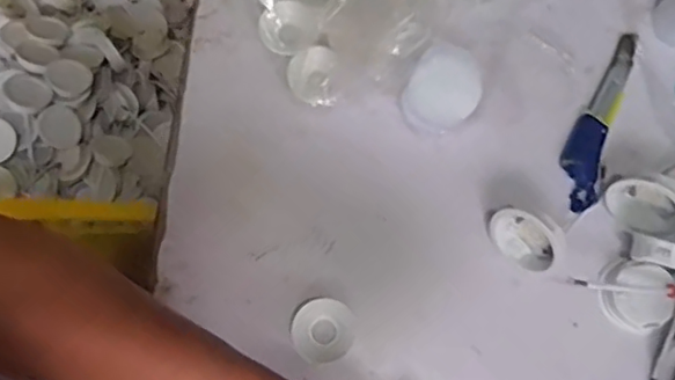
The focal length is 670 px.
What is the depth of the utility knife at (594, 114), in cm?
66.5
